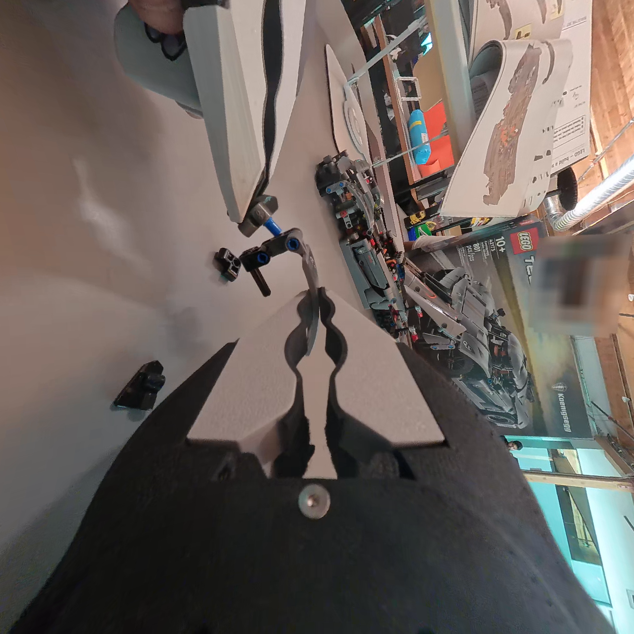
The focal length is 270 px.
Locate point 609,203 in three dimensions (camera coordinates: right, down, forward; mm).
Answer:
(4376, -1697, 3981)

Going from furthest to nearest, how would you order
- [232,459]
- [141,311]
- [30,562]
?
[141,311]
[30,562]
[232,459]

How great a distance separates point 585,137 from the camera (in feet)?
1.61

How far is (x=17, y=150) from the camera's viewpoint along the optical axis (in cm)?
9.8

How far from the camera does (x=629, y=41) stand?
315.6 centimetres

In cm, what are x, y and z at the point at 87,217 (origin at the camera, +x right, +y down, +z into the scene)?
(-9.8, -4.2, 11.3)

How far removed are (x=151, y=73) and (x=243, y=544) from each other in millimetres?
149

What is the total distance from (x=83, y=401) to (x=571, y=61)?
2.300 ft

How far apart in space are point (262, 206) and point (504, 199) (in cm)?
51.4

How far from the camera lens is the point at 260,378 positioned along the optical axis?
0.261 ft

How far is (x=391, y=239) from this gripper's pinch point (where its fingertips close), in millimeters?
304

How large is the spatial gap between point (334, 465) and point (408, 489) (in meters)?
0.21

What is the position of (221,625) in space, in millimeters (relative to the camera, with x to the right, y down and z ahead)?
(-13, 43, 37)

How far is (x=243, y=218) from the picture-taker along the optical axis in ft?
0.39

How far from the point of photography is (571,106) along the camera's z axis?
0.46m

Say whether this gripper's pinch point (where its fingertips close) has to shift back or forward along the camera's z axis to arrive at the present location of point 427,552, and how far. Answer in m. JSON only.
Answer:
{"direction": "back", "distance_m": 0.109}

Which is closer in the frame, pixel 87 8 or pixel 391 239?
pixel 87 8

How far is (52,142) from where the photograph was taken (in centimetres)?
10.8

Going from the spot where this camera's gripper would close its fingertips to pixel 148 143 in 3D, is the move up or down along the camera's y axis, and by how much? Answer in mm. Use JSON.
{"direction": "up", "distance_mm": 79}

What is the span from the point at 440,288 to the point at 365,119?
46.3 centimetres

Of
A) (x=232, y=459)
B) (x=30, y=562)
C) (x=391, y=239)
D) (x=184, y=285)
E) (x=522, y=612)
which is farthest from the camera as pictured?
(x=391, y=239)

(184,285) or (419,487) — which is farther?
(184,285)

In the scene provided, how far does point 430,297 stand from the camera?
1.210ft

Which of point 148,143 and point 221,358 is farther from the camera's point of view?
point 148,143

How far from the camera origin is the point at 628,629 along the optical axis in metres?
4.30

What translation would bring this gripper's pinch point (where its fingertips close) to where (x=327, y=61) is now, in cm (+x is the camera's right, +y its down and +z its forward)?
(1.6, -39.8, 27.7)
